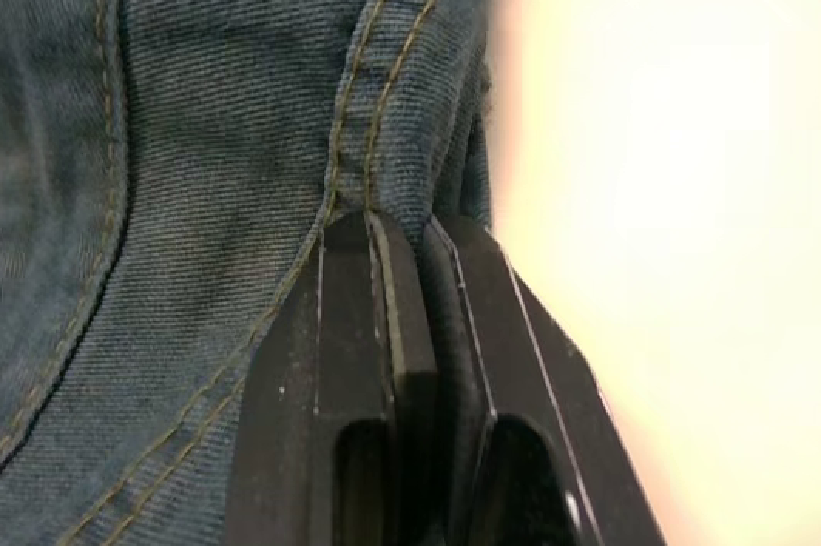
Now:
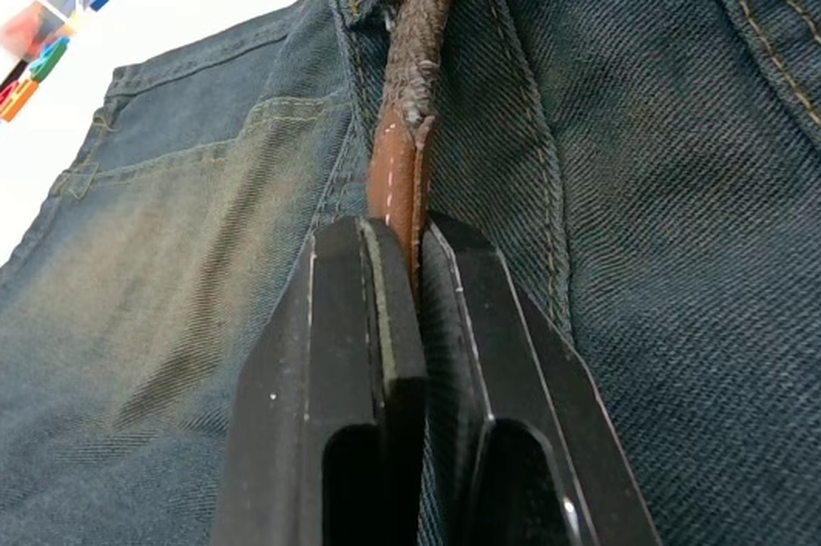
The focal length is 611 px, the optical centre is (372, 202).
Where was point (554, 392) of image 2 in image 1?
on the gripper
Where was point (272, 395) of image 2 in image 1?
on the gripper
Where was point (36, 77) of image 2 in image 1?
out of view
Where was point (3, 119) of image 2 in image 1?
out of view
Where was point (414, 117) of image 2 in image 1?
moved
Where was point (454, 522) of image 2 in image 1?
on the gripper
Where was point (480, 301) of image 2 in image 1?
on the gripper
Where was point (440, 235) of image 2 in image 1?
on the gripper
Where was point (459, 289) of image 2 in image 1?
on the gripper
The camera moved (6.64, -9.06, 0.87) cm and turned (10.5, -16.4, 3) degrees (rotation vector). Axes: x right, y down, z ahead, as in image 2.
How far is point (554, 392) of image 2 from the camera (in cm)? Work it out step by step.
Same point in image 1: it moves with the camera, so can't triangulate
Depth ~ 6.1 cm
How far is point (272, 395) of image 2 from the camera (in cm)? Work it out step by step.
Same point in image 1: it moves with the camera, so can't triangulate
Depth ~ 6.1 cm
